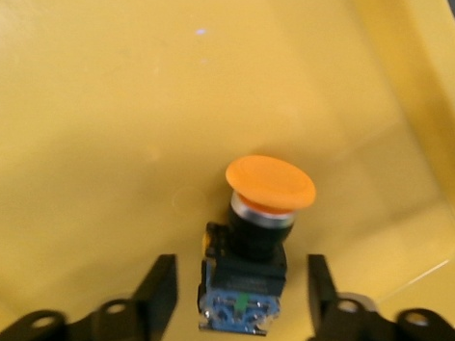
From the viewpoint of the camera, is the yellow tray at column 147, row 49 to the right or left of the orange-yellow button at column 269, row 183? left
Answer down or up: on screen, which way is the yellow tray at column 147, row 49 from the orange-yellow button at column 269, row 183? up
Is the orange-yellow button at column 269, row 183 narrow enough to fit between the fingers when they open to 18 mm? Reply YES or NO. NO.
